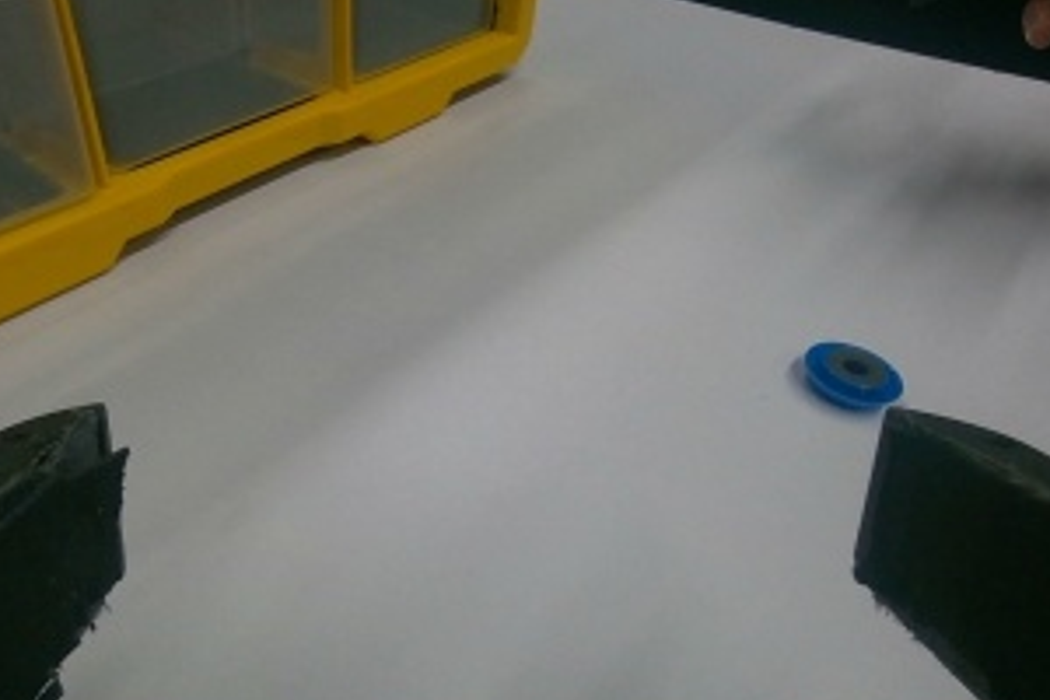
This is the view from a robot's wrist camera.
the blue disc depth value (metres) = 0.234
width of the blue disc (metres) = 0.029
